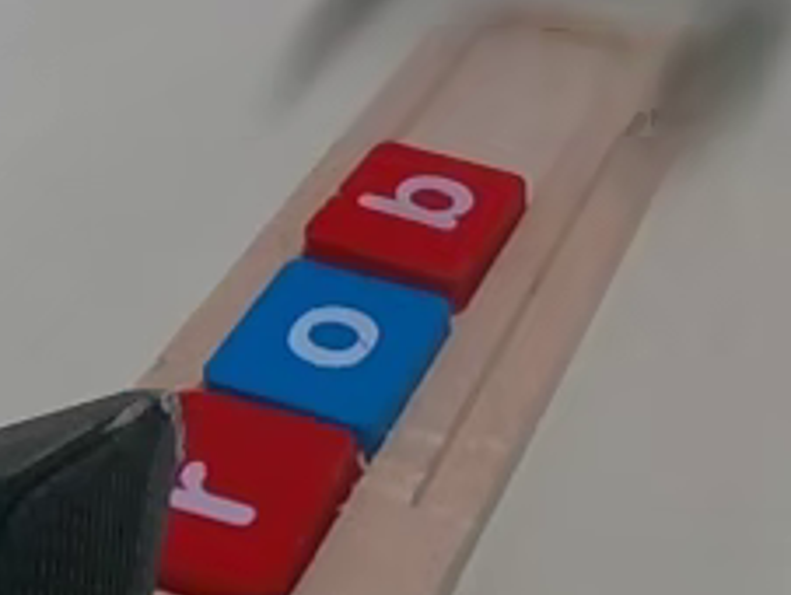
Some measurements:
Q1. Drag the wooden tray near 544,96 horizontally toward the nearest side edge of the frame. Which of its sides is at the back, left or right?
A1. Left

Q2. To centre the wooden tray near 544,96 in the shot, which way should the camera pan, right or left?
A2. Right

